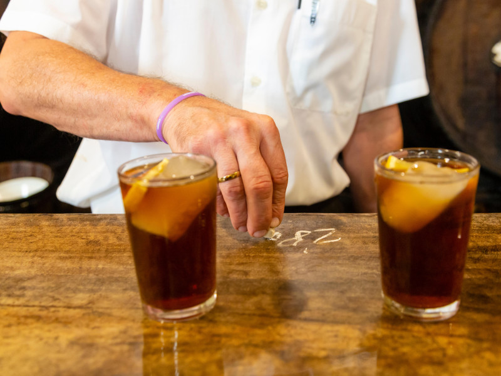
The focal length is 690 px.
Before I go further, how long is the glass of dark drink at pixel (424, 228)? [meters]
0.114
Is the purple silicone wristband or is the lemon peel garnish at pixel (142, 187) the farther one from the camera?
purple silicone wristband
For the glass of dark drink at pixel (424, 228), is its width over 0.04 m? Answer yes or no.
yes
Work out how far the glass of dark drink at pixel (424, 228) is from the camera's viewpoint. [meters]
0.458
